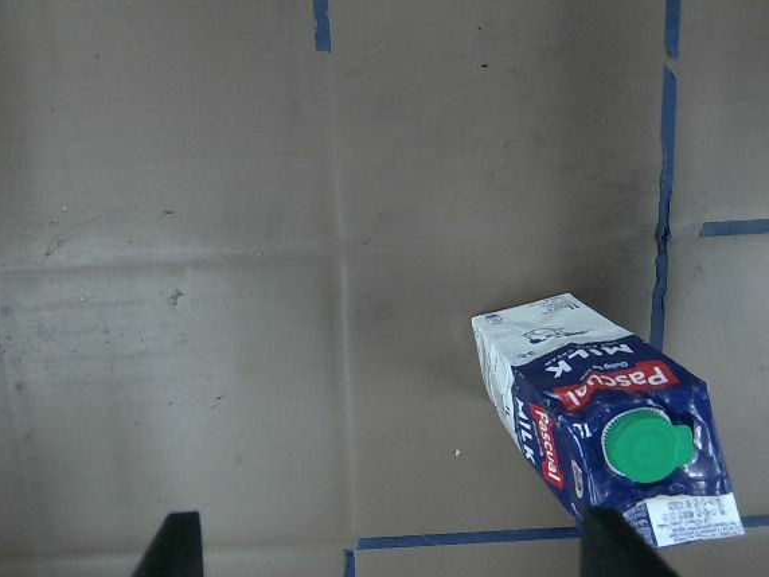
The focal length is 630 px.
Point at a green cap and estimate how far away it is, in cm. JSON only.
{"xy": [644, 447], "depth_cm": 27.7}
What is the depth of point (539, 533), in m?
0.500
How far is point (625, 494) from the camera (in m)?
0.287
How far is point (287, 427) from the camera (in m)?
0.479
